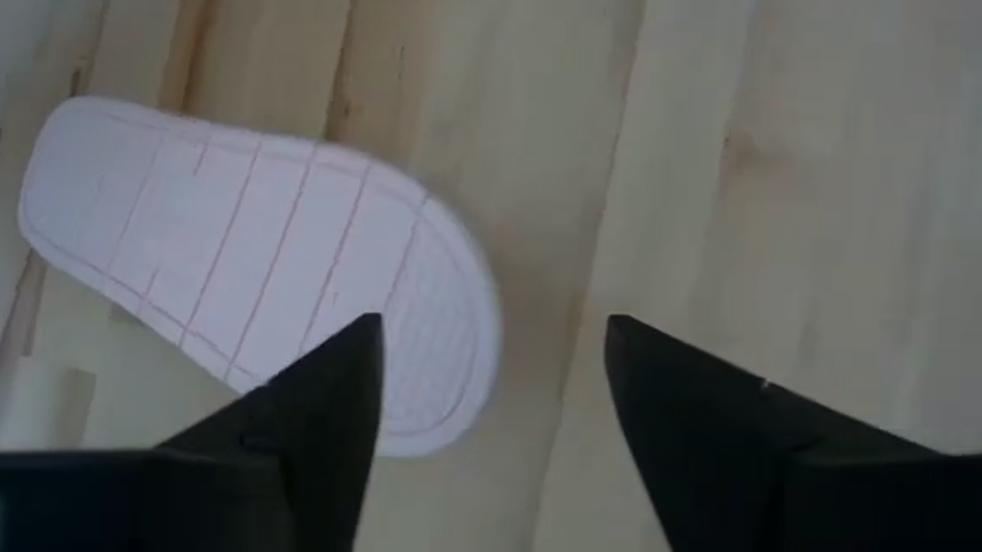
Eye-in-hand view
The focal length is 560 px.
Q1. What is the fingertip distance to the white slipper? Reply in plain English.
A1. The gap between the jaw tips and the white slipper is about 0.13 m.

